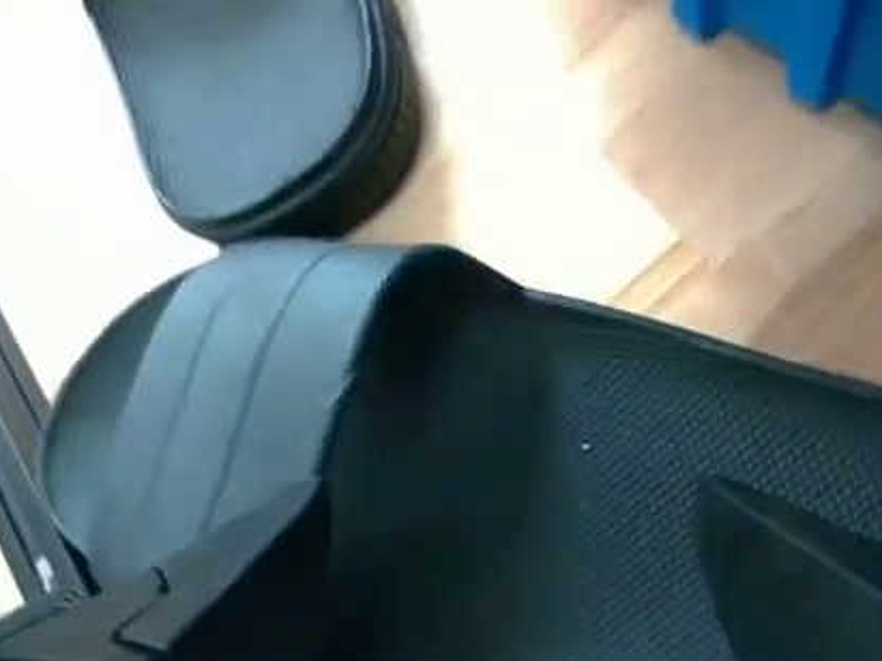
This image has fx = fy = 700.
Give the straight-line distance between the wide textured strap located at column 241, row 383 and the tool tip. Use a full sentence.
The Euclidean distance from the gripper fingertips to the wide textured strap located at column 241, row 383 is 58 millimeters.
